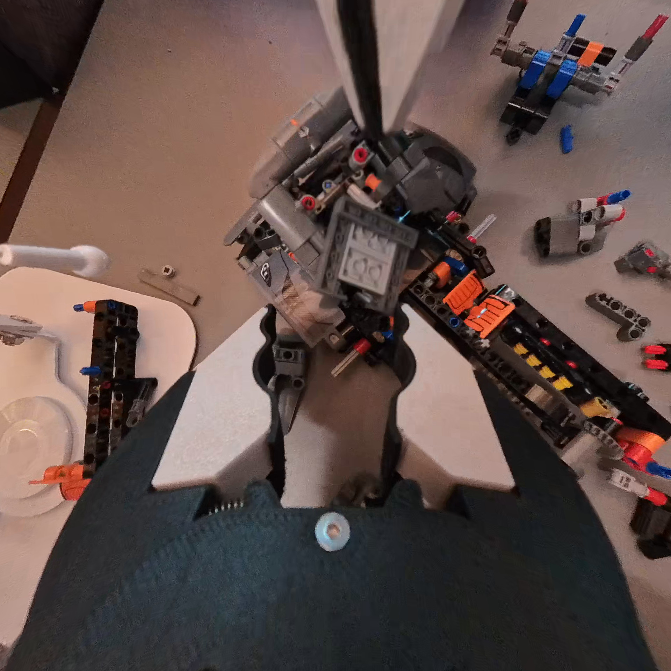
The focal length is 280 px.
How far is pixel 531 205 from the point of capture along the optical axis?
0.589ft

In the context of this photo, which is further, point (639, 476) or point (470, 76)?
point (470, 76)

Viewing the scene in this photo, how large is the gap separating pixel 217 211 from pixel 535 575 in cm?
23.4

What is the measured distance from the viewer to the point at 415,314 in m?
0.122

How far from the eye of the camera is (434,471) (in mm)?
63

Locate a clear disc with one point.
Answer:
[33,435]

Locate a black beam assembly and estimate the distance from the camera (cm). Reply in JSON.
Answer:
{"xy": [109, 381], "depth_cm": 16.9}

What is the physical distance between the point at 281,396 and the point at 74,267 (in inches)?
4.57

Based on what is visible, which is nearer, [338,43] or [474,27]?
[338,43]

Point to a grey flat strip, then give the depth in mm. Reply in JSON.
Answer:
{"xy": [171, 286], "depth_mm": 195}

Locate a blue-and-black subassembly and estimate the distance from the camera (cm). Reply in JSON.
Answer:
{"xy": [552, 69], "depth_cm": 16.9}

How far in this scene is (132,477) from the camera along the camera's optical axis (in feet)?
0.201

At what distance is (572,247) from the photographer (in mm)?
162

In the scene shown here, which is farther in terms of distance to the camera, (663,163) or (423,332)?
(663,163)

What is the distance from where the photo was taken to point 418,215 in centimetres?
13.9

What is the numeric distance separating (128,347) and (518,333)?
23.1 centimetres

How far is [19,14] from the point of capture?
20.0 cm

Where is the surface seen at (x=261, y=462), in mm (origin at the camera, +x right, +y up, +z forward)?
(-19, -32, 70)

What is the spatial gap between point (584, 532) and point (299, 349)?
14.6 cm

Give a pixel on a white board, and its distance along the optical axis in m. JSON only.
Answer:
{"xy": [174, 326], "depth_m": 0.190}

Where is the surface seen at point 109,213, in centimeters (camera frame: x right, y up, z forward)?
(-16.9, 9.2, 21.1)

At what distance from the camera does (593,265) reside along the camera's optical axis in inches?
6.71
